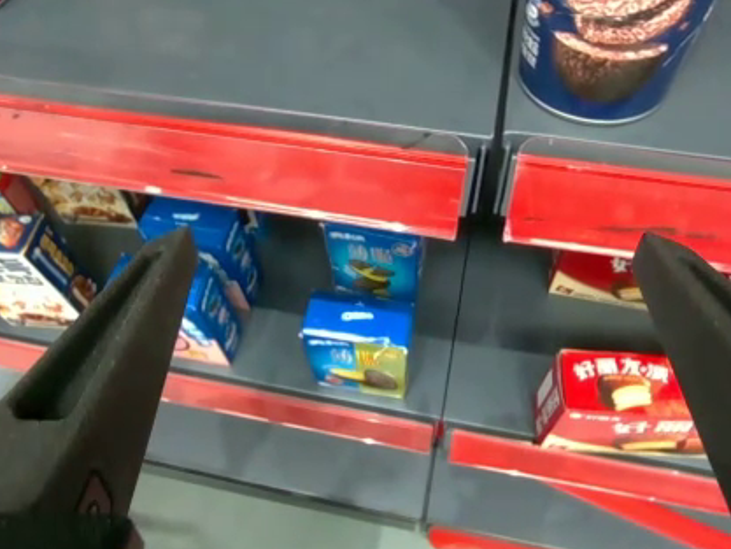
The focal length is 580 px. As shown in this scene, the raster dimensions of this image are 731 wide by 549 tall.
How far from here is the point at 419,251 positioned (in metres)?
0.593

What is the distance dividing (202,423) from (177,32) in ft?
2.795

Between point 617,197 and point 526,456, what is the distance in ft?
1.392

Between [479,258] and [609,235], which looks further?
[479,258]

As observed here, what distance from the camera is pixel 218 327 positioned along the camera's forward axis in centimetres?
59.2

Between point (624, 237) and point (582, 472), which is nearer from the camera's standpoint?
point (624, 237)

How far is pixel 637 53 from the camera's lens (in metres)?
0.234

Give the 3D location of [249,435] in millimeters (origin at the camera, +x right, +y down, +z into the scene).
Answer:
(-201, 279, 1003)

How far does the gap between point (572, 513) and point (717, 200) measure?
803 millimetres

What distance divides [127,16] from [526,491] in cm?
87.7

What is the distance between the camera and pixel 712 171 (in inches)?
10.05

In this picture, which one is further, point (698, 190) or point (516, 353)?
point (516, 353)

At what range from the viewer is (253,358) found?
0.652 meters

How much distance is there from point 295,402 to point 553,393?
0.905 ft

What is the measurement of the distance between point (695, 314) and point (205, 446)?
102.3 cm

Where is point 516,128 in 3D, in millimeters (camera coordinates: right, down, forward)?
(69, -67, 261)

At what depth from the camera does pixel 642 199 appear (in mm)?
264

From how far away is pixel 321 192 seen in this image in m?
0.291

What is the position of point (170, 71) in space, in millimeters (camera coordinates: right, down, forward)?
(-98, -103, 289)

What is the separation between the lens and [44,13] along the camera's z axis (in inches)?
12.33

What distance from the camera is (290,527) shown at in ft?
3.656
